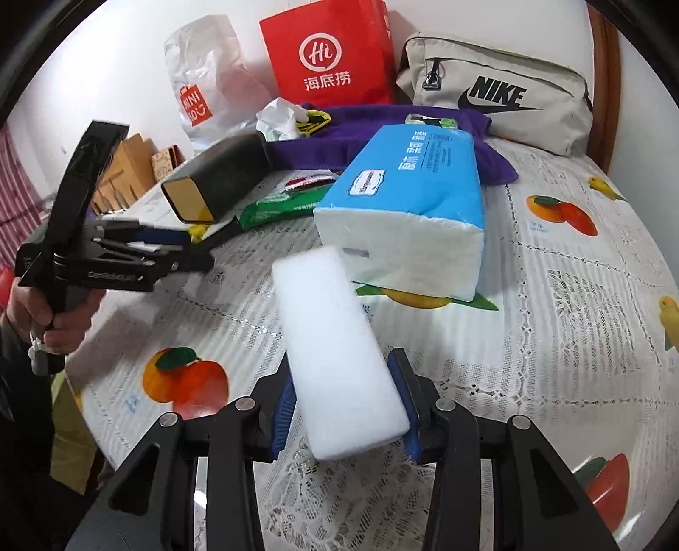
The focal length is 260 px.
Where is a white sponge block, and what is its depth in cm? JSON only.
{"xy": [335, 352], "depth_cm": 8.1}
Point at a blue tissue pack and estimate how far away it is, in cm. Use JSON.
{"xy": [412, 204], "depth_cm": 11.6}
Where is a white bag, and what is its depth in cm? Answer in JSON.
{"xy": [204, 85], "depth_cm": 34.7}
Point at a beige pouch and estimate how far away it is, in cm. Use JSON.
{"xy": [497, 98], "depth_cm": 27.3}
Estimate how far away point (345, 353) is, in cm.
8.0
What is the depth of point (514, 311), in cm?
13.1
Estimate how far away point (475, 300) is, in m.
0.14
